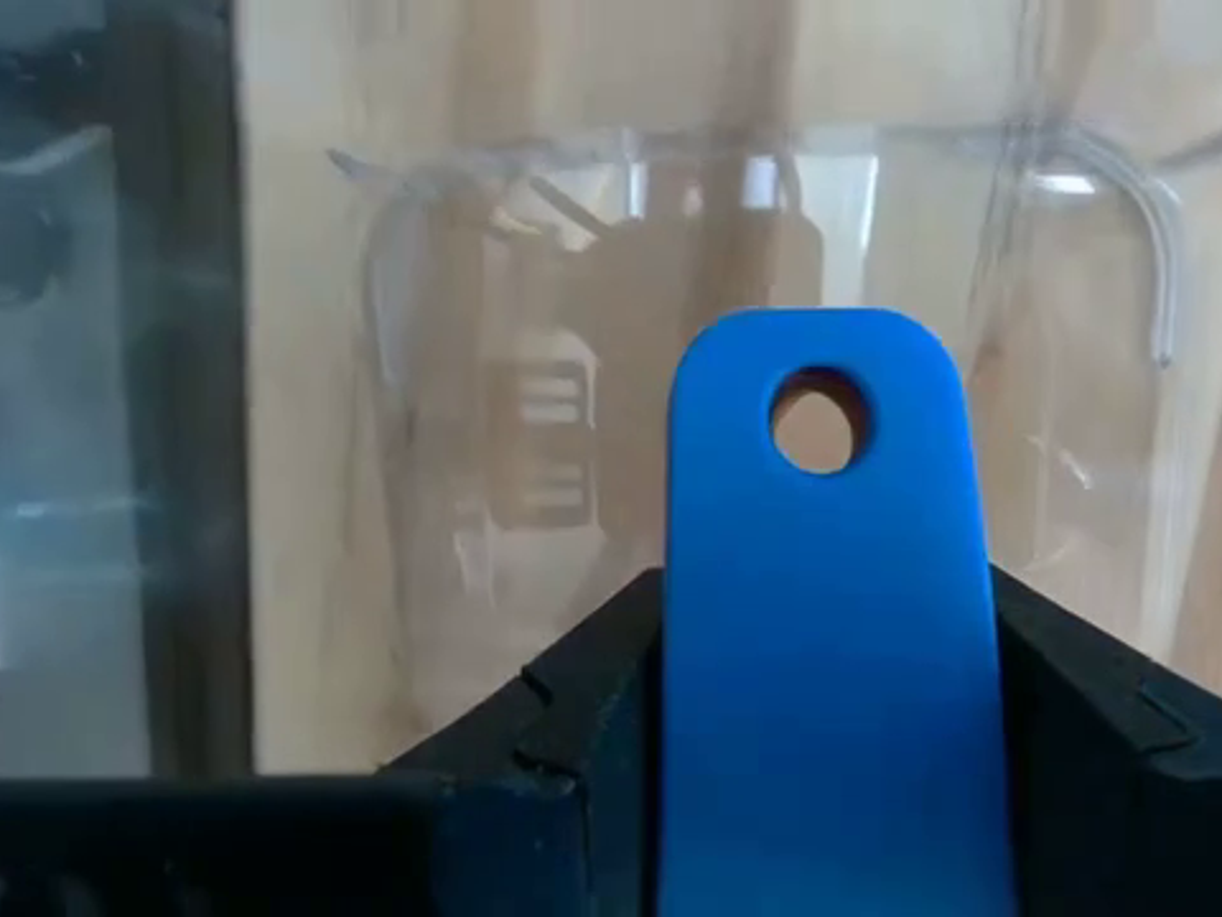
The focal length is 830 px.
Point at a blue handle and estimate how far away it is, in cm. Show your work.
Location: (833, 760)
Edge pixels: (665, 612), (991, 612)
Size in the image = 991 - 665 = 326 px
Physical size ~ 3.1 cm
Depth = focal length * physical size / size in the image = 830 * 3.1 / 326 = 7.9 cm
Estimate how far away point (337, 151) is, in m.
0.15
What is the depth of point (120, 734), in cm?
17.2
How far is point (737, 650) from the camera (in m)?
0.08
